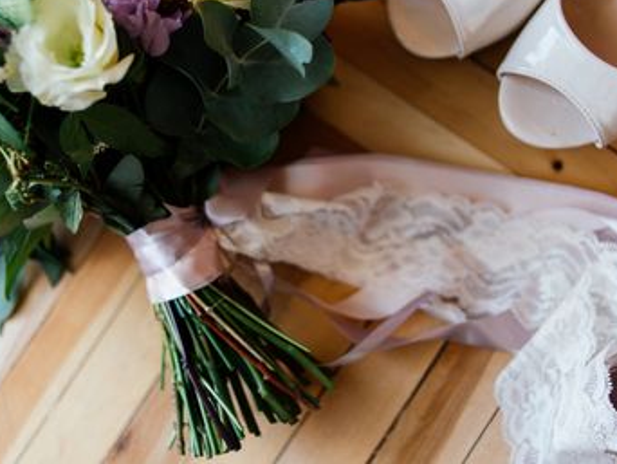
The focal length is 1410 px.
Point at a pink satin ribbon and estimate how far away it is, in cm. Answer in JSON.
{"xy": [504, 329], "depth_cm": 93.0}
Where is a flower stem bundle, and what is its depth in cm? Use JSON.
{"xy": [231, 369], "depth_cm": 87.7}
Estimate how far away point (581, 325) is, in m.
0.898
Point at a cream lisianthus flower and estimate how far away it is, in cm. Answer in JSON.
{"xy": [67, 47], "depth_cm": 67.9}
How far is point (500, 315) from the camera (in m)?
0.934
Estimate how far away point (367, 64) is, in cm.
96.6
